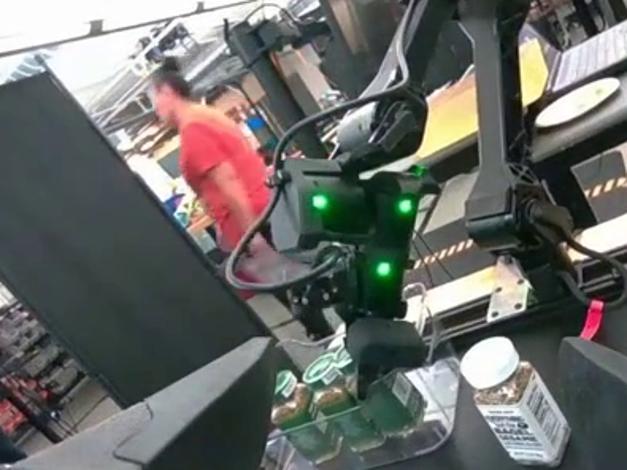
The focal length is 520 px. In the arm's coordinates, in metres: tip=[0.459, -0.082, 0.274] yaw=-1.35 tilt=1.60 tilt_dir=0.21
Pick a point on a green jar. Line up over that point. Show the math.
Green jar: at (394, 404)
Going straight down, the gripper lands: below the image
Offset right in the image: about -0.108 m
Offset up in the image: about 0.343 m
Image right, in the arm's axes = (cos(yaw), sin(yaw)) = (cos(-1.35), sin(-1.35)) = (0.219, -0.976)
Image up, in the arm's axes = (-sin(yaw), cos(yaw)) = (0.976, 0.219)
Move = offset right * image right + offset up * image up = -0.108 * (0.219, -0.976) + 0.343 * (0.976, 0.219) = (0.311, 0.181) m
New position = tip + move = (0.459, -0.082) + (0.311, 0.181) = (0.770, 0.099) m
Distance to move = sqrt(0.311^2 + 0.181^2) = 0.360 m
Lined up to begin with (within 0.02 m)? 0.360 >= 0.02, so no
